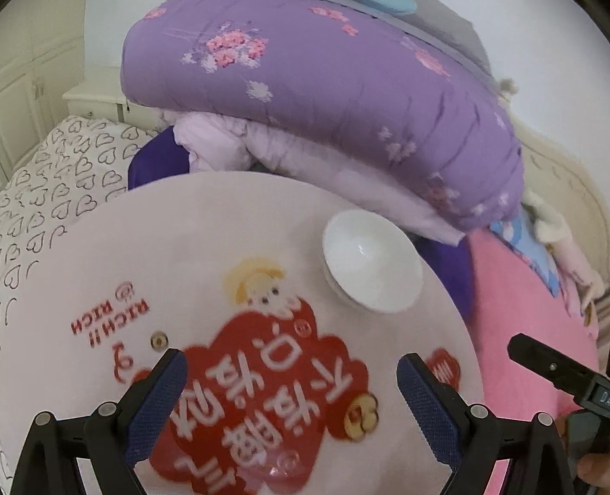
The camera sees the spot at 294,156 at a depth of 577 mm.
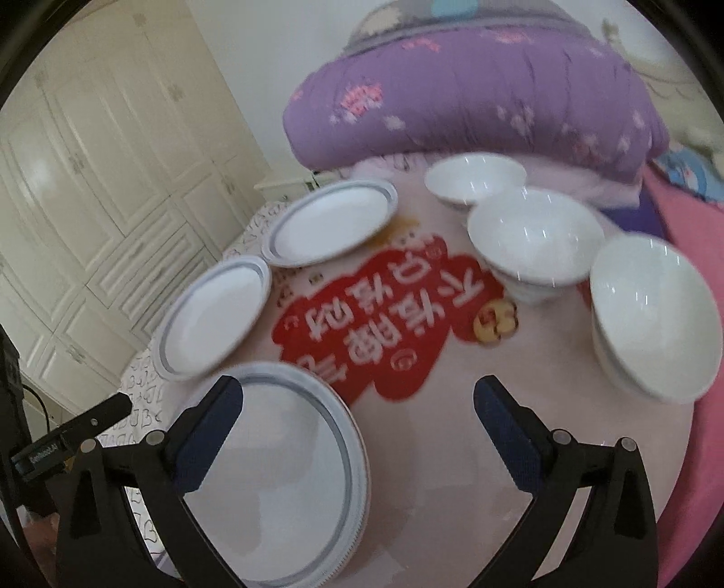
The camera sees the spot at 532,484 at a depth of 53 mm.
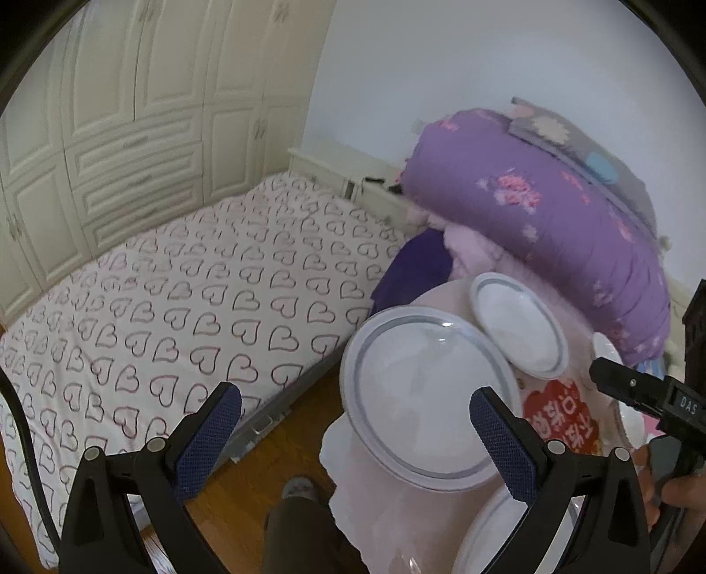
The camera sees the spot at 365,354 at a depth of 267 mm.
